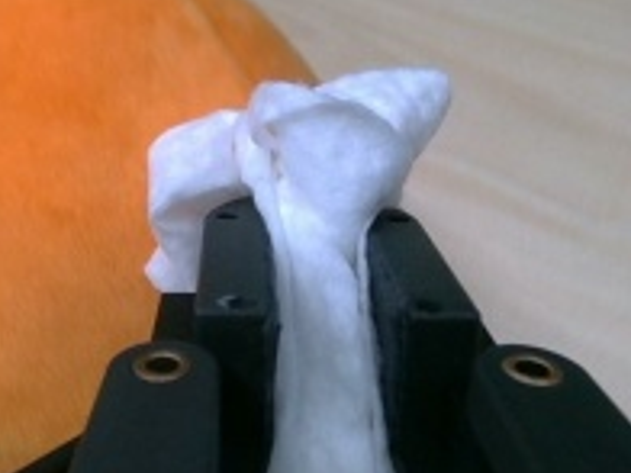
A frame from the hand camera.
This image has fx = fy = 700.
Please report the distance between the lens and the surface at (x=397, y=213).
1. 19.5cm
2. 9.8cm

2.

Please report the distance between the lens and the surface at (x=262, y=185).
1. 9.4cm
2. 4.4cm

1.

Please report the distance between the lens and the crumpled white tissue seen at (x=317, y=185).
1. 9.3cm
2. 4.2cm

1.

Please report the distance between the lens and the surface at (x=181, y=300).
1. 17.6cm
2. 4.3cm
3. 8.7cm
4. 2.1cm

3.

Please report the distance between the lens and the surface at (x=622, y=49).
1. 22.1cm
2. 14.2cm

1.

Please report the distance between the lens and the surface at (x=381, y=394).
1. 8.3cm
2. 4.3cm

1.

